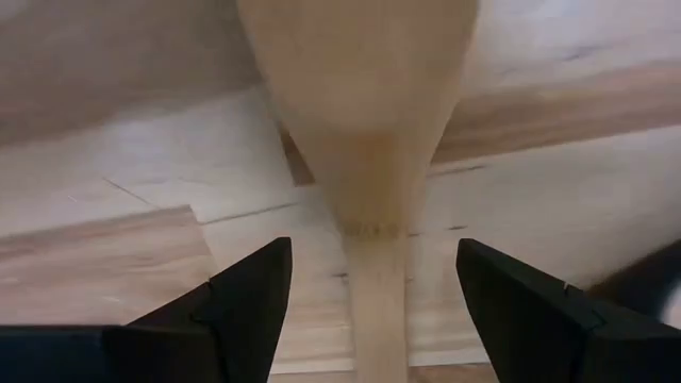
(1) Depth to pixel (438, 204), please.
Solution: 10.9 cm.
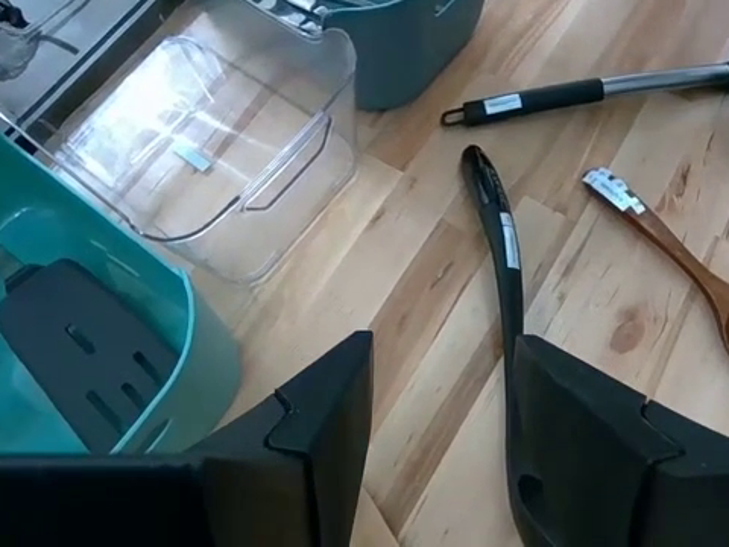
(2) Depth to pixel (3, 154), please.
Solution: 35.1 cm.
